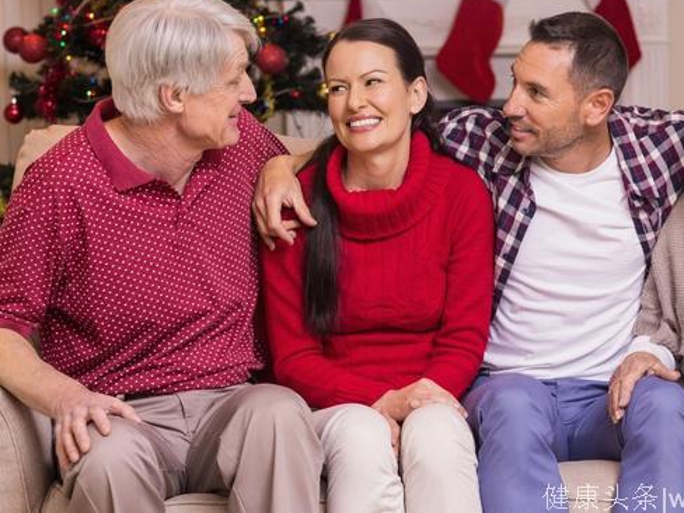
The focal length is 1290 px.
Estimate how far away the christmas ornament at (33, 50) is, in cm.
387.1
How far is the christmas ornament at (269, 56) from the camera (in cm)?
386.3
